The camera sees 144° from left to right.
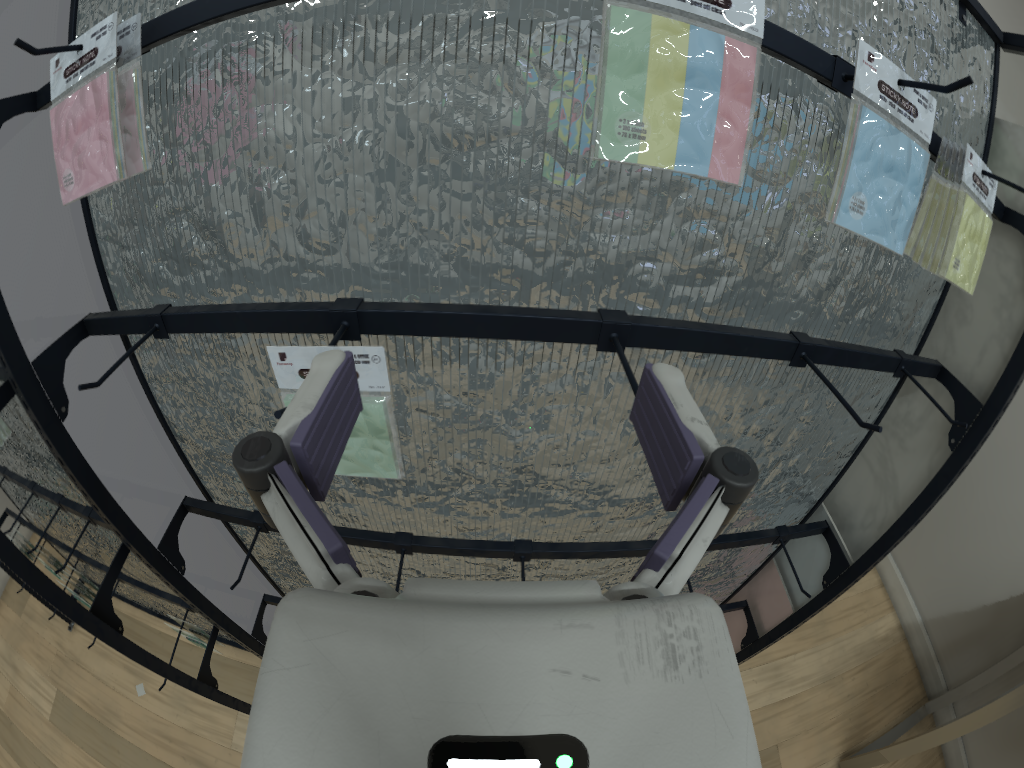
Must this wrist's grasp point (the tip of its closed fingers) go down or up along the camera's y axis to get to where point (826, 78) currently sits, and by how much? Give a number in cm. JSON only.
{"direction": "up", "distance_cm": 20.9}

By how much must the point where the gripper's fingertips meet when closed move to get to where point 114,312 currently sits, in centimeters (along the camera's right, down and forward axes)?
(-39.1, -7.1, 12.6)

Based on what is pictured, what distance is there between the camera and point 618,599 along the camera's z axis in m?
0.065

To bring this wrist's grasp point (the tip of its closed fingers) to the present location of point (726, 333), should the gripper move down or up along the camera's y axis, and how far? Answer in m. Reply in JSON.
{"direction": "up", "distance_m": 0.040}

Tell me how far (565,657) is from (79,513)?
76.1 centimetres

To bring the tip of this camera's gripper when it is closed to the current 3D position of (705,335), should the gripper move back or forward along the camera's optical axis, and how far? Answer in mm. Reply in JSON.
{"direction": "forward", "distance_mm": 151}

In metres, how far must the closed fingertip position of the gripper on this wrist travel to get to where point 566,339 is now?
0.162

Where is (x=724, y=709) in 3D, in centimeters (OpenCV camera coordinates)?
(2.9, 4.4, 3.7)

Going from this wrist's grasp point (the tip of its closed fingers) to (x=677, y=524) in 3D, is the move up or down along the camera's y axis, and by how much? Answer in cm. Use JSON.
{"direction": "down", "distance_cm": 3.0}

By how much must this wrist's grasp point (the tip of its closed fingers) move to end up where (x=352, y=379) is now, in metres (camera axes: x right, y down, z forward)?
(-0.048, -0.002, -0.010)

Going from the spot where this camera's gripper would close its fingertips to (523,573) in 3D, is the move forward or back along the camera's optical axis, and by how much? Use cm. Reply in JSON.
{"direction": "forward", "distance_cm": 31.4}

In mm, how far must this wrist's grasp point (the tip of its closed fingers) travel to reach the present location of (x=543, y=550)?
392

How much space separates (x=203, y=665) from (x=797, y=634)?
163.9 cm

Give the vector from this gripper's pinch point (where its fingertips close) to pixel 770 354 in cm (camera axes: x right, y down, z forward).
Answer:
(22.5, -2.5, 16.2)

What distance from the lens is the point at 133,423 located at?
3.110 ft

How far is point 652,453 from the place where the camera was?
123mm

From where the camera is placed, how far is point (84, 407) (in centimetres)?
90.6

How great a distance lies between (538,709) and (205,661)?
0.821 metres

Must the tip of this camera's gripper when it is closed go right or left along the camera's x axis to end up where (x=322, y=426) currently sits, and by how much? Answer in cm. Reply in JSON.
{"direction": "left", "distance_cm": 4.7}

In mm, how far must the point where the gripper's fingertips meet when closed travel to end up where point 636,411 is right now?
49
